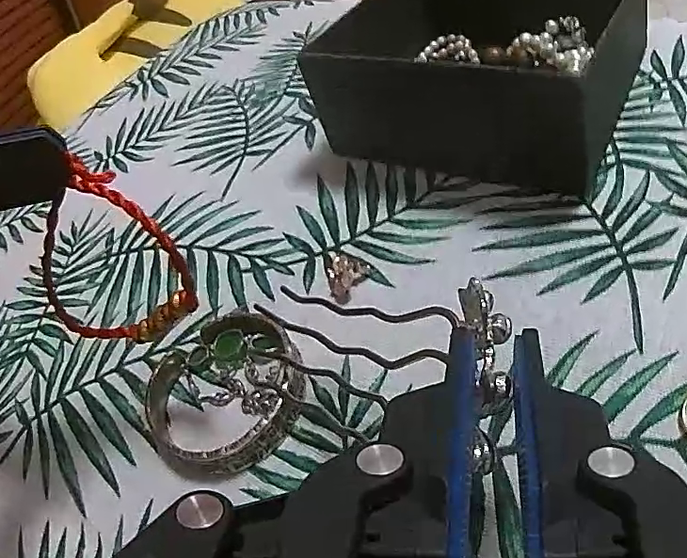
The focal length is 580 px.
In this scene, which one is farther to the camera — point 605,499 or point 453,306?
point 453,306

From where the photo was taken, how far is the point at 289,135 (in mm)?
307

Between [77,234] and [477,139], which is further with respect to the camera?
[77,234]

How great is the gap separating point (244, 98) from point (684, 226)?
0.27 m

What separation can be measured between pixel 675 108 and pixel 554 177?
0.08 meters

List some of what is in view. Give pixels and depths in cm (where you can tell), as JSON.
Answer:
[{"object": "yellow plush toy", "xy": [119, 32], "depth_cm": 70.4}, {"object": "small charm", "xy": [343, 272], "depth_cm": 21.6}, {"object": "red cord bracelet", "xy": [119, 256]}, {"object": "silver hair comb", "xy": [499, 327]}, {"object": "green stone", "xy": [229, 345], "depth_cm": 21.5}, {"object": "black open box", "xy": [487, 78], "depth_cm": 19.2}]

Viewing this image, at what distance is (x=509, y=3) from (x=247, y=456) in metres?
0.26

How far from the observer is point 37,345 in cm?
26.0

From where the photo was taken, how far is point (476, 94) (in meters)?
0.20

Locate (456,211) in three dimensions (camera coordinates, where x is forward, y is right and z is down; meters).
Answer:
(0.230, 0.046, -0.027)

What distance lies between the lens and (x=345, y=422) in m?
0.18

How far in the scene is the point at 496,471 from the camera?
0.15 meters

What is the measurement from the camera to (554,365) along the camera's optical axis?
0.17 meters

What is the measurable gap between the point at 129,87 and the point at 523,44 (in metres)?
0.32

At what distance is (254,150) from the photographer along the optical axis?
308mm

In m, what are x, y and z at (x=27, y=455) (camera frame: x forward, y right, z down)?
(0.216, -0.141, 0.078)

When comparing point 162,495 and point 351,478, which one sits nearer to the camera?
point 351,478

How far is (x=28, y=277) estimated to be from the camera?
0.30 meters
